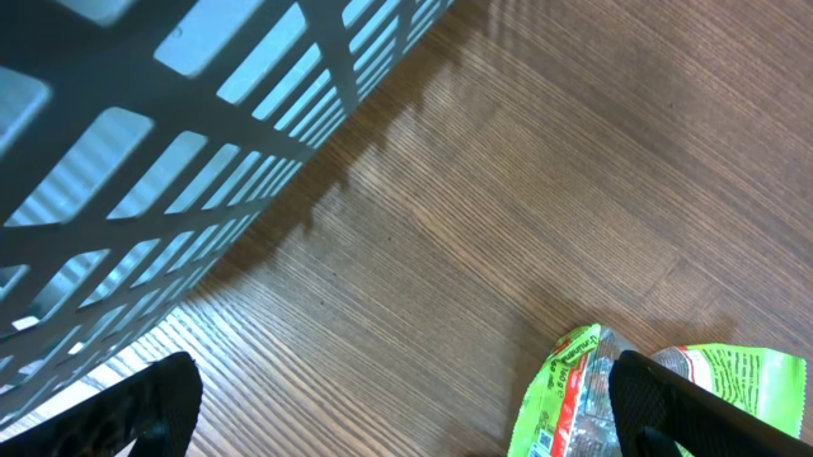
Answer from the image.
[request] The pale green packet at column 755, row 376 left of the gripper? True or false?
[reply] False
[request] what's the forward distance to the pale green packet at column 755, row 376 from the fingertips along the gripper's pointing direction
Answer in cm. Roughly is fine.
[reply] Approximately 13 centimetres
